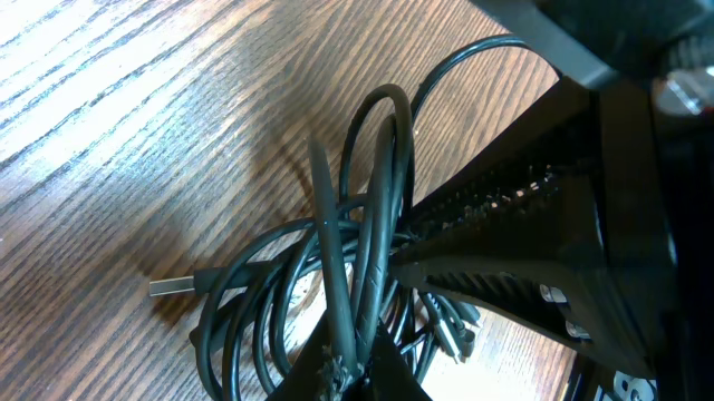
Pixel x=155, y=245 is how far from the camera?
125 mm
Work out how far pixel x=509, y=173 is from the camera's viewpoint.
104 mm
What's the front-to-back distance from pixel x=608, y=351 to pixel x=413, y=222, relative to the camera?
40 mm
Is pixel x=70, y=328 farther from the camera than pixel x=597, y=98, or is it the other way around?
Pixel x=70, y=328
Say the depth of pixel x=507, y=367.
231 mm
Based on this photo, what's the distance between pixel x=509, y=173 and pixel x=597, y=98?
29 mm
